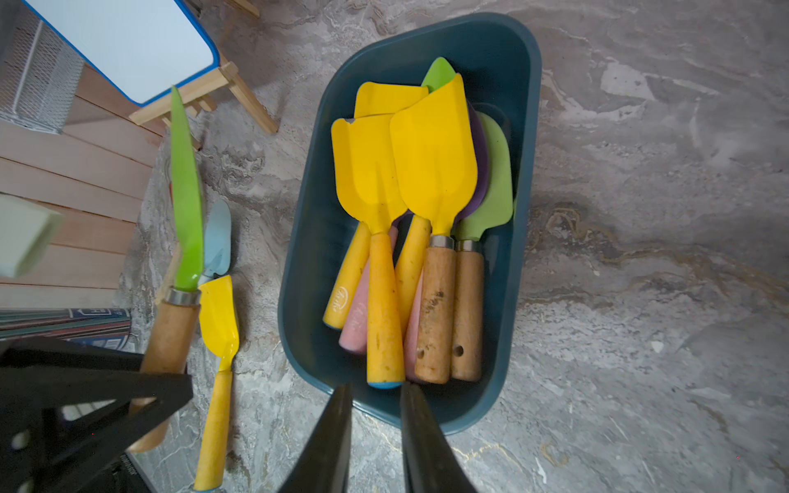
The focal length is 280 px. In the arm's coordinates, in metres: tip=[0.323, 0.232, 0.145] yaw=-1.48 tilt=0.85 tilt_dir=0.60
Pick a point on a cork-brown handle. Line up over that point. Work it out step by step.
Cork-brown handle: at (469, 272)
Where the gripper would land: (448, 366)
Offset right in the image ≈ 0.013 m
Offset up in the image ≈ 0.055 m
Image right, in the arm's axes = (cos(yaw), sin(yaw)) = (cos(-1.48), sin(-1.48)) = (0.091, -0.996)
Image up, in the arm's axes = (-sin(yaw), cos(yaw)) = (0.996, 0.091)
Move = offset right * image right + offset up * image up = 0.013 * (0.091, -0.996) + 0.055 * (0.996, 0.091) = (0.056, -0.008) m
New position = tip + move = (0.323, 0.232) + (0.056, -0.008) = (0.379, 0.224) m
Distance to move = sqrt(0.056^2 + (-0.008)^2) = 0.057 m
Lined up already (within 0.02 m)? 0.057 >= 0.02, so no
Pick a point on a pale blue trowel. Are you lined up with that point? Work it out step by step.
Pale blue trowel: at (218, 230)
Where the gripper would land: (448, 366)
Offset right in the image ≈ -0.307 m
Offset up in the image ≈ 0.129 m
Image right, in the arm's axes = (cos(yaw), sin(yaw)) = (cos(-1.48), sin(-1.48)) = (0.091, -0.996)
Image up, in the arm's axes = (-sin(yaw), cos(yaw)) = (0.996, 0.091)
Move = offset right * image right + offset up * image up = -0.307 * (0.091, -0.996) + 0.129 * (0.996, 0.091) = (0.101, 0.318) m
New position = tip + move = (0.323, 0.232) + (0.101, 0.318) = (0.424, 0.550) m
Distance to move = sqrt(0.101^2 + 0.318^2) = 0.334 m
Lined up (within 0.02 m)? 0.334 >= 0.02, so no
